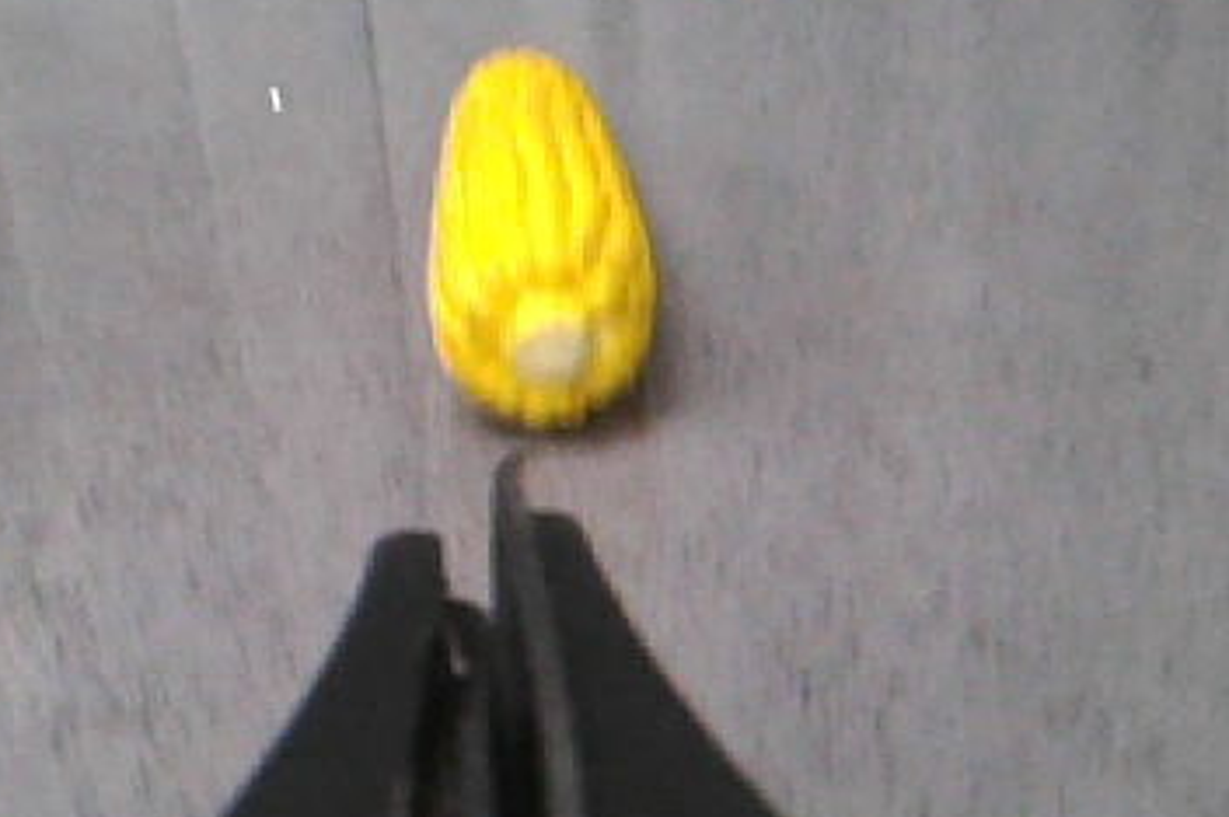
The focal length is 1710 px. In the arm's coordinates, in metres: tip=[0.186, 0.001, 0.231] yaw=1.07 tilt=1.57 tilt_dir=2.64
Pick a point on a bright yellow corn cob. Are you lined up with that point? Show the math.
Bright yellow corn cob: pixel (542, 260)
Going straight down, the gripper lands: below the image
Error right in the image ≈ 0.007 m
Error up in the image ≈ 0.242 m
Image right, in the arm's axes = (cos(yaw), sin(yaw)) = (cos(1.07), sin(1.07)) = (0.480, 0.877)
Image up, in the arm's axes = (-sin(yaw), cos(yaw)) = (-0.877, 0.480)
Move = error right × image right + error up × image up = 0.007 × (0.480, 0.877) + 0.242 × (-0.877, 0.480) = (-0.209, 0.122) m
Target = tip + move = (0.186, 0.001) + (-0.209, 0.122) = (-0.023, 0.123) m
Length of the move = √((-0.209)² + 0.122²) = 0.242 m
Lined up (within 0.02 m)? 0.242 ≥ 0.02, so no
